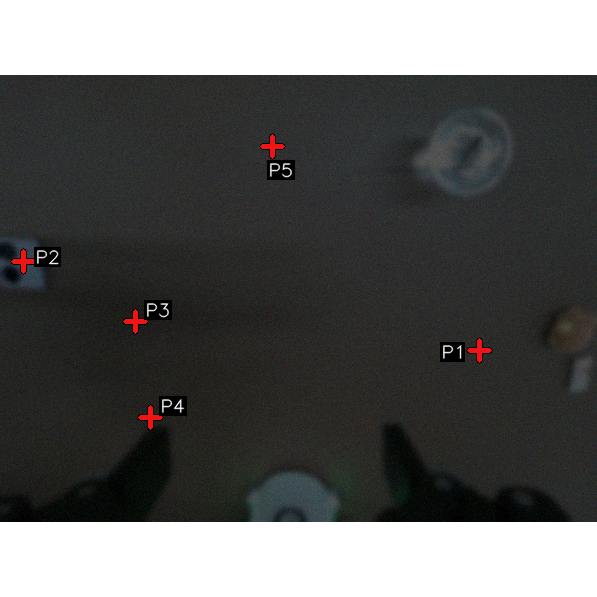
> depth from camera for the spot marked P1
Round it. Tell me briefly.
Its depth is about 64 cm.
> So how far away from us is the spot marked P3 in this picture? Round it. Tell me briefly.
It's 65 cm away.
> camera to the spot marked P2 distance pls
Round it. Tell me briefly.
Estimated at 61 cm.
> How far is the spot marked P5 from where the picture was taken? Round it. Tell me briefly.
Close to 56 cm.
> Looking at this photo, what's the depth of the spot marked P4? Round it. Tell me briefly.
Around 71 cm.
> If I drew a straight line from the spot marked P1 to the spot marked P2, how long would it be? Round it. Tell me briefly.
Straight line: 81 cm.
